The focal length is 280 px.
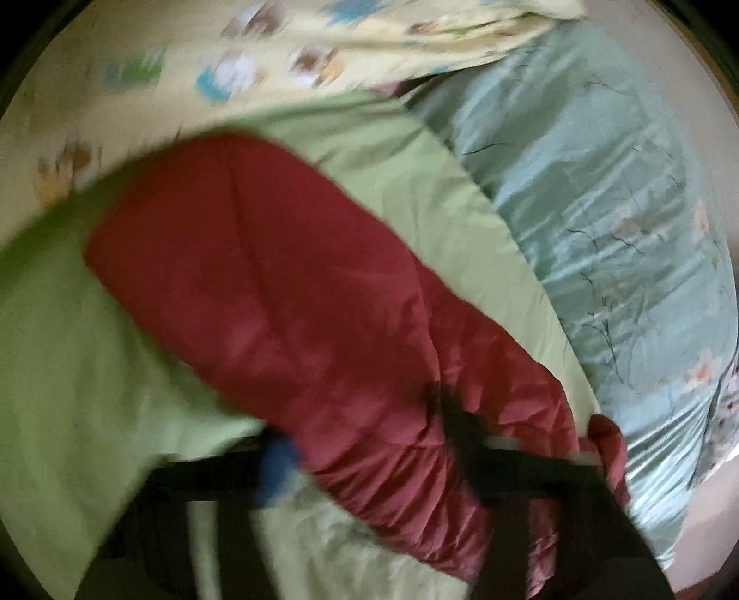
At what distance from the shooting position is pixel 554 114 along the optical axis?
267 mm

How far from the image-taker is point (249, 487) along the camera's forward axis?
0.192ft

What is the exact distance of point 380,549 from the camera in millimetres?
135

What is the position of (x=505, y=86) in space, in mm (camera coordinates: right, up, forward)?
(191, 308, 277)

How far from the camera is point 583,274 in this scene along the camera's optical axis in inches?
13.14

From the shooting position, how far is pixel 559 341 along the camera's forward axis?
375 mm

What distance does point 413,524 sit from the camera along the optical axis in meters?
0.117

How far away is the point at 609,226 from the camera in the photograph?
303 millimetres

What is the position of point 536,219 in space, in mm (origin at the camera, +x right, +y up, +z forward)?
(244, 130, 354)

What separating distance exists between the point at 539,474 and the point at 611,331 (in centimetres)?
41.6

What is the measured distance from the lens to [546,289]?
372mm

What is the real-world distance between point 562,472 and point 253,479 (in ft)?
0.269

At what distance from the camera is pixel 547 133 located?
11.26 inches

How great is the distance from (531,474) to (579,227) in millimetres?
410

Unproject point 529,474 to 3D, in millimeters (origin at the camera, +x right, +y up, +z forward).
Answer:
(42, -43, 58)
